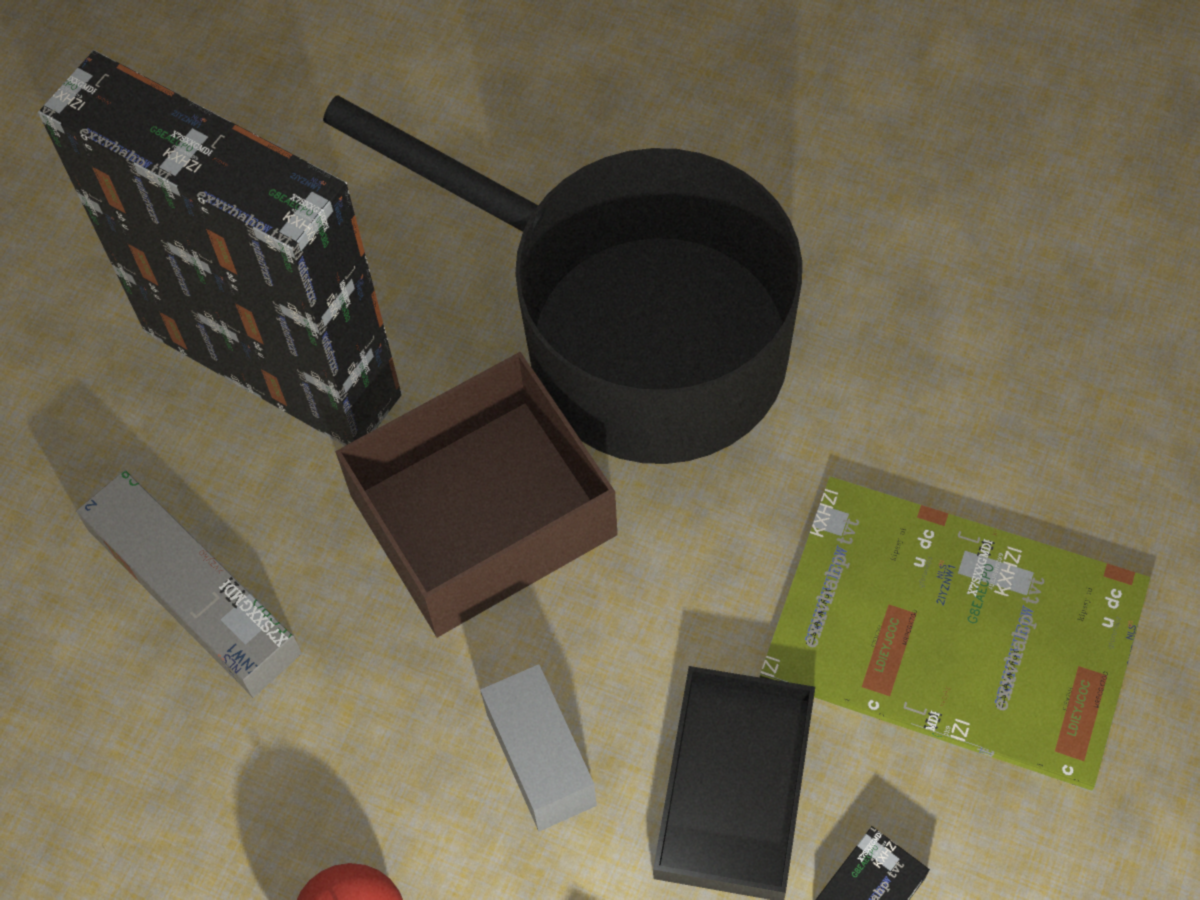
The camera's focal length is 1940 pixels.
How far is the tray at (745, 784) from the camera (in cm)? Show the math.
True span ~ 8.7 cm
Edges: (670, 772), (799, 794)
Span in pixels = sqrt((799 - 670)**2 + (794 - 772)**2) = 131 px
Distance from the camera = focal length * true span / span in pixels = 1940 * 8.7 / 131 = 128.8 cm
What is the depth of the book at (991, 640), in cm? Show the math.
True span ~ 23.2 cm
Edges: (795, 575), (1121, 684)
Span in pixels = sqrt((1121 - 795)**2 + (684 - 575)**2) = 344 px
Distance from the camera = focal length * true span / span in pixels = 1940 * 23.2 / 344 = 130.8 cm
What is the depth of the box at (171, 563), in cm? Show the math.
True span ~ 18.7 cm
Edges: (100, 491), (279, 673)
Span in pixels = sqrt((279 - 100)**2 + (673 - 491)**2) = 255 px
Distance from the camera = focal length * true span / span in pixels = 1940 * 18.7 / 255 = 142.3 cm
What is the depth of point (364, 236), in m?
1.506
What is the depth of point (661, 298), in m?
1.468
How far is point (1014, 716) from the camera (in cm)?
130.9
